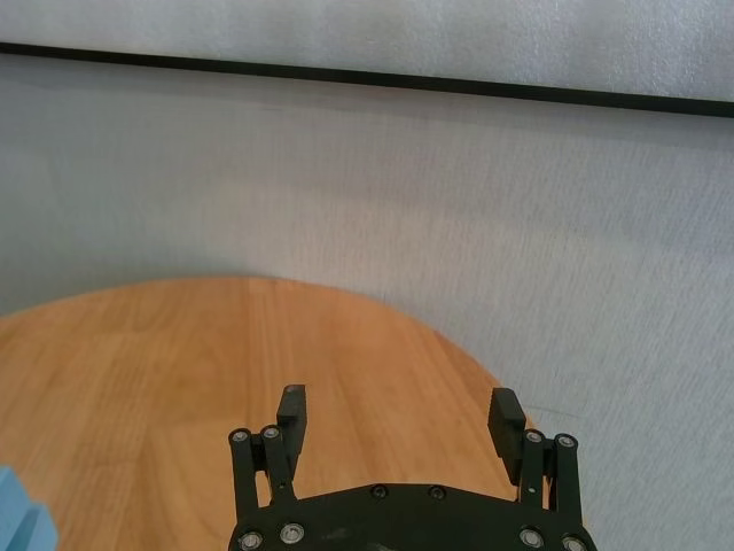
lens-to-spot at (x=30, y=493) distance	300 mm
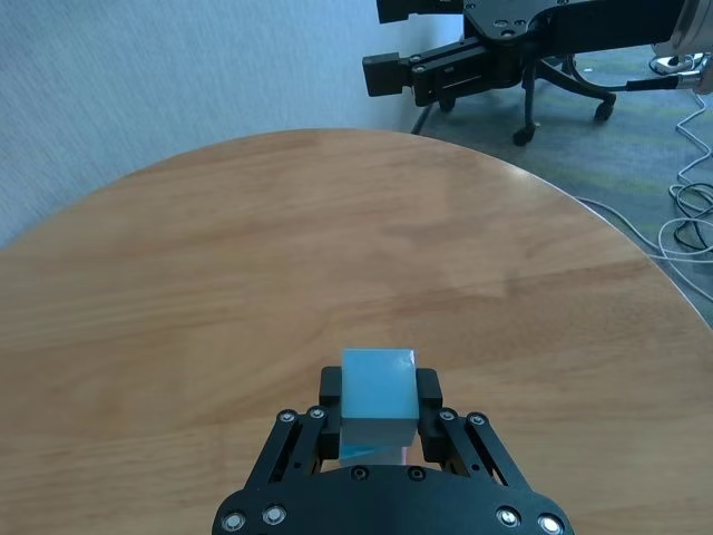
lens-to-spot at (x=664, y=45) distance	226 mm
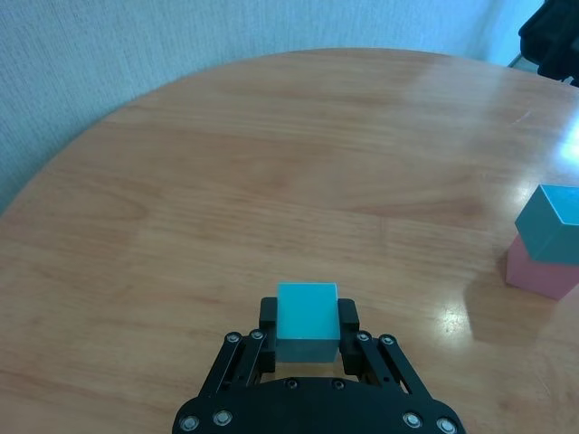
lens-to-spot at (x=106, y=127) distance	337 mm
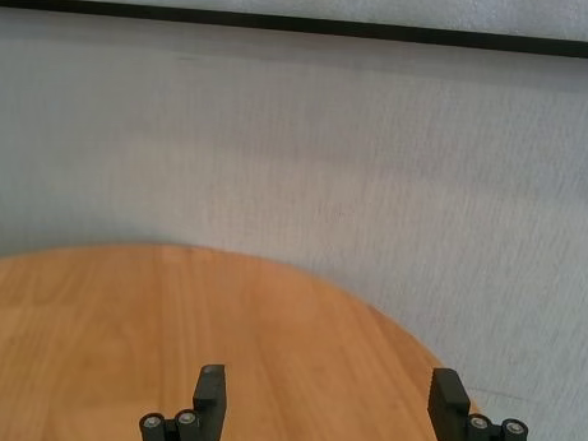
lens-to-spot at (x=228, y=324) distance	447 mm
